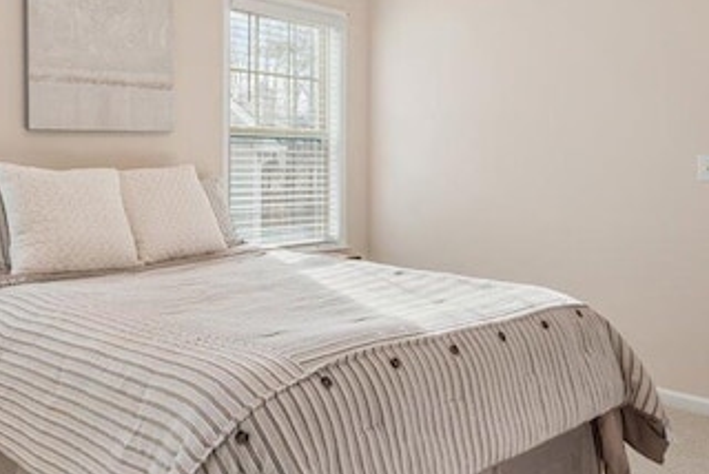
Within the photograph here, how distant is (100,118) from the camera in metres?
3.24

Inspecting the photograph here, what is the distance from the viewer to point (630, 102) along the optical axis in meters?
3.58

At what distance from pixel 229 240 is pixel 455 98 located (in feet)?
5.65

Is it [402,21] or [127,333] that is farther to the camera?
[402,21]

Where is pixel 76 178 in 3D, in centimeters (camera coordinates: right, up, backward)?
(-114, 24, -278)

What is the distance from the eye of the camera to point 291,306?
209cm

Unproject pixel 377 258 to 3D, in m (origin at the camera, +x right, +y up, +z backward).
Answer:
(0.15, -0.13, -4.79)

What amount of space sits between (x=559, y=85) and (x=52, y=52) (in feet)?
8.51

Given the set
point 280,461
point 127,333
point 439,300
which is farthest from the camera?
point 439,300

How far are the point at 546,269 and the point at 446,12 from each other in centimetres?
164

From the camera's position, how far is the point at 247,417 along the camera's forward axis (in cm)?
137

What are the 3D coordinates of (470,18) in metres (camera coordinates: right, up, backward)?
(0.69, 1.30, -4.12)

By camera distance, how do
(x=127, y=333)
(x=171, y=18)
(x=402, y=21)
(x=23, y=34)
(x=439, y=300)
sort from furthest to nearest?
1. (x=402, y=21)
2. (x=171, y=18)
3. (x=23, y=34)
4. (x=439, y=300)
5. (x=127, y=333)

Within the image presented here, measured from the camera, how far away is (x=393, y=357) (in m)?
1.65

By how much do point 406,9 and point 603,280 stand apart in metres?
2.04

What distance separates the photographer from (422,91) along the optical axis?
4408 millimetres

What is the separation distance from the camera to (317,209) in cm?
453

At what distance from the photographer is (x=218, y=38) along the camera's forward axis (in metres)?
3.76

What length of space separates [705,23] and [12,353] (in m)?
3.23

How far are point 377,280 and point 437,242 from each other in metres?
1.96

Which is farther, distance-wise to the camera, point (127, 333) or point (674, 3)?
point (674, 3)

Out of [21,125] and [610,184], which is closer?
[21,125]

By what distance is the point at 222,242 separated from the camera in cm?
320
